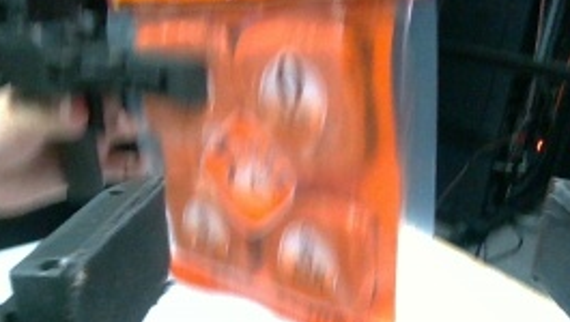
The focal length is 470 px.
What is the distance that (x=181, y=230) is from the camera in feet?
0.896

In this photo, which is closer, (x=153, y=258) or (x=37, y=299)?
(x=37, y=299)

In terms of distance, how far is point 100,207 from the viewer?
8.4 cm

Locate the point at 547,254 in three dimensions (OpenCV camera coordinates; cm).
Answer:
(5.3, 1.9, 9.1)

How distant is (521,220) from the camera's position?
2042mm

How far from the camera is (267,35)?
8.12 inches

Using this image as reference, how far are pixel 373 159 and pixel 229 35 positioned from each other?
88mm

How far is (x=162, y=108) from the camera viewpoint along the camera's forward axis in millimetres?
254

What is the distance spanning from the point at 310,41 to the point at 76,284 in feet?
0.494

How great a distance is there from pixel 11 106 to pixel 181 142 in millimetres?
100

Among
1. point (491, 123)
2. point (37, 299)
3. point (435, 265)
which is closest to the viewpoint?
point (37, 299)

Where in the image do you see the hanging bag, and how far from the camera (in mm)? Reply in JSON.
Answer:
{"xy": [291, 159], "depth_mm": 212}

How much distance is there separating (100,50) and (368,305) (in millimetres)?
183

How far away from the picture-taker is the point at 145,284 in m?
0.087

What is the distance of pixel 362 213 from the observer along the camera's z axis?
0.667 feet

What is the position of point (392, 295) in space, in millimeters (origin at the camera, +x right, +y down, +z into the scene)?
(49, 61, 206)

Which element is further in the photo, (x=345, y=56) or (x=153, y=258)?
(x=345, y=56)

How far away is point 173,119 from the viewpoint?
25.1 cm
